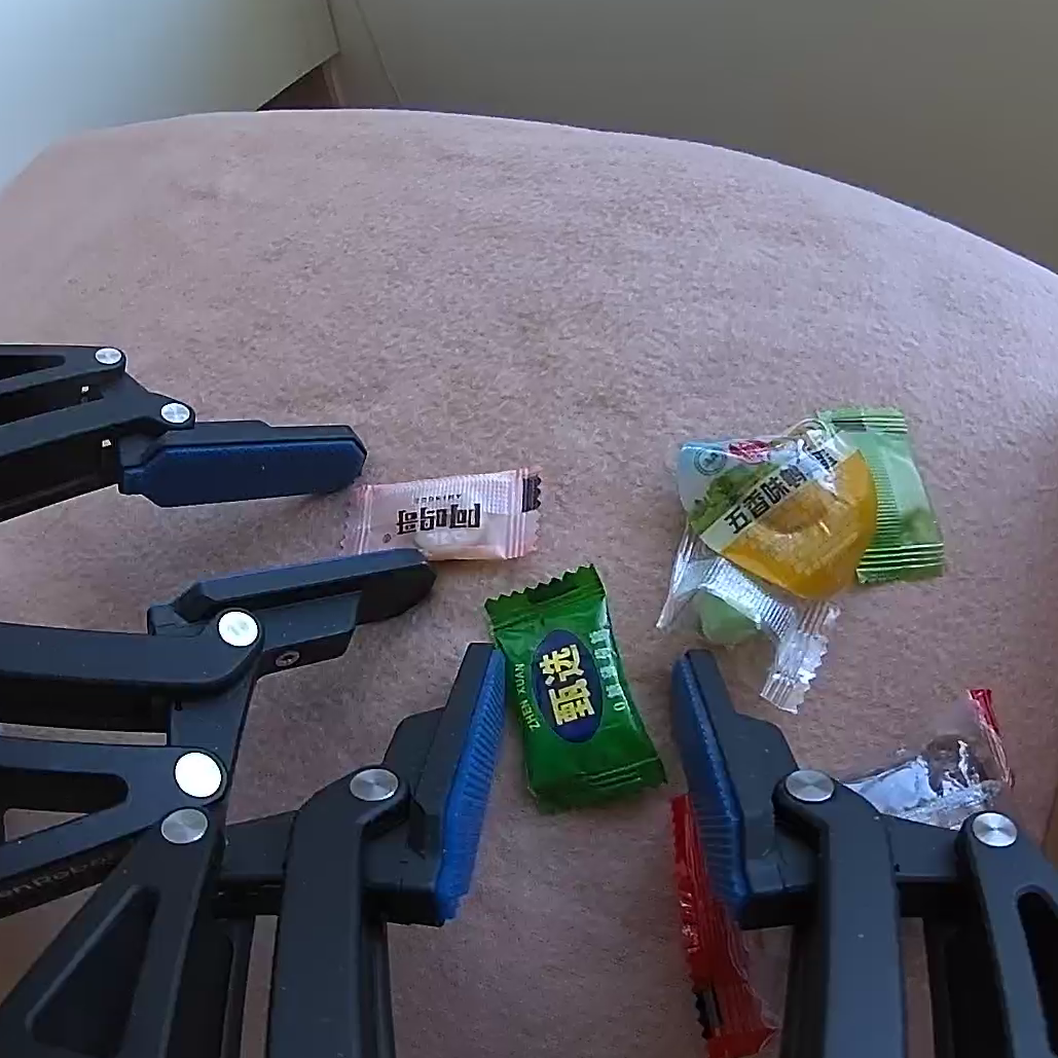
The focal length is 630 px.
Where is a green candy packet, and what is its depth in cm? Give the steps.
Position in the image: (589, 749)
Opposite edges: (518, 709), (624, 674)
Apparent size = sqrt((624 - 518)**2 + (709 - 674)**2) = 112 px
True size ~ 2.2 cm
Distance = focal length * true size / apparent size = 630 * 2.2 / 112 = 12.4 cm
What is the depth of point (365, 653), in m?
0.130
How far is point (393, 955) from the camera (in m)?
0.098
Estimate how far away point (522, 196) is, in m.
0.203
